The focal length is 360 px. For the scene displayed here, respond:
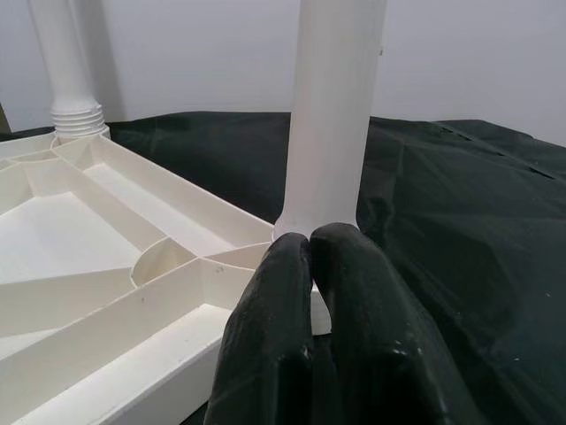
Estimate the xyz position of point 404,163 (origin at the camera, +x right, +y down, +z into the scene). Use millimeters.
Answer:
(137, -49, 388)

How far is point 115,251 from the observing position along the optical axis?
0.24 metres

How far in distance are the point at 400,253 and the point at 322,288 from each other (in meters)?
0.18

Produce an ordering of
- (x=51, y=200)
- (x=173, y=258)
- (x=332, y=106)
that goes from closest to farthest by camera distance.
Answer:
(x=332, y=106), (x=173, y=258), (x=51, y=200)

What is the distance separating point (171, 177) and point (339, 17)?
198 mm

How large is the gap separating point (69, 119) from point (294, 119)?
1.038 ft

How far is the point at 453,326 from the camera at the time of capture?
0.19 m

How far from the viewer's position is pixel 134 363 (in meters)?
0.16

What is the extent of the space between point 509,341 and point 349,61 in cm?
16.3

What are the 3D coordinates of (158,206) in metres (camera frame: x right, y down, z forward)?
(-0.102, -0.001, 0.298)

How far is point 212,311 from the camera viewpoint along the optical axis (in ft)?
0.62

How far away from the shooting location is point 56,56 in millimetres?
354

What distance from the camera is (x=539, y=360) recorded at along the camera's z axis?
0.561ft

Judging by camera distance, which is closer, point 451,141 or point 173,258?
point 173,258

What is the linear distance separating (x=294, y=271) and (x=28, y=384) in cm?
13.5

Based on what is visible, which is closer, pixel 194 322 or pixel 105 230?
pixel 194 322

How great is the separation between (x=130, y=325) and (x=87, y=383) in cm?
2.8

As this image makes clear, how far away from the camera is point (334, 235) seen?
0.08m

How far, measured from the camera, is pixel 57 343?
0.14 meters

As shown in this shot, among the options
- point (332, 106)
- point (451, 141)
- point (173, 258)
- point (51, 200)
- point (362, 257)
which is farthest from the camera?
point (451, 141)

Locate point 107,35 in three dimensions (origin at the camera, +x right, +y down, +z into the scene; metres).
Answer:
(-0.211, -0.210, 0.431)

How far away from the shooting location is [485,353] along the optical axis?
17.5 cm
